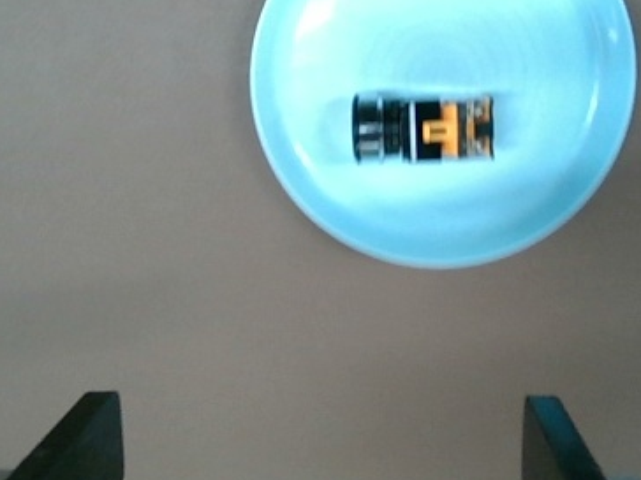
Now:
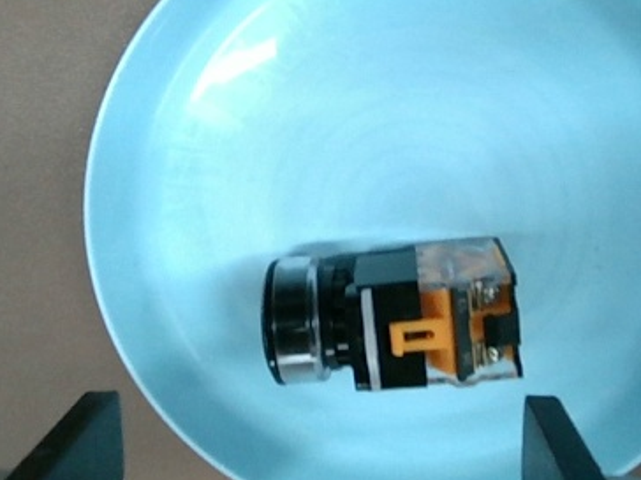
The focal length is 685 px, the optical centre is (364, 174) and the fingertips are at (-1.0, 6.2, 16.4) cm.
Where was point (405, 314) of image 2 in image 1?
[432, 116]
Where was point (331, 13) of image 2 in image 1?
out of view
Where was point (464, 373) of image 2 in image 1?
[461, 153]
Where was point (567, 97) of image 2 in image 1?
[526, 9]
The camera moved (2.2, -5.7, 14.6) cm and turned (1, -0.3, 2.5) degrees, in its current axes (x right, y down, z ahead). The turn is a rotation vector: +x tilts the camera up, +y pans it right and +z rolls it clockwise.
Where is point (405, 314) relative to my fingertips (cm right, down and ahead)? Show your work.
Same point in image 1: (432, 116)
Lens distortion: small
With the camera's turn undone = (432, 116) rotated by (-1, 0.3, -2.5) degrees = (433, 125)
Shift in y = 125 - 314 = -189 px
Pixels from centre = 125 - 174 = -49 px
Depth = (focal length * move down - pixels from centre * move ahead) / shift = (685 * (-5.7) - (-49) * 14.6) / (-189) = (-3904.5 - (-715.4)) / (-189) = -3189.1 / (-189) = 16.9 cm
Right of the camera = (x - centre x) * depth / focal length = (405 - 364) * 16.9 / 685 = 1.0 cm
Down from the camera = (y - centre y) * depth / focal length = (314 - 174) * 16.9 / 685 = 3.5 cm
Offset = (right, down, depth) - fingertips = (1.0, 3.5, 16.9) - (-1.0, 6.2, 16.4) = (2.0, -2.7, 0.5) cm
Is that point where the fingertips would close? no
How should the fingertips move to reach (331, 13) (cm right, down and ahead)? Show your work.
Same point in image 1: out of view, so can't triangulate
Estimated depth: about 18.5 cm
Right of the camera = (x - centre x) * depth / focal length = (331 - 364) * 18.5 / 685 = -0.9 cm
Down from the camera = (y - centre y) * depth / focal length = (13 - 174) * 18.5 / 685 = -4.3 cm
Offset = (right, down, depth) - fingertips = (-0.9, -4.3, 18.5) - (-1.0, 6.2, 16.4) = (0.1, -10.5, 2.1) cm
Is that point where the fingertips would close? no
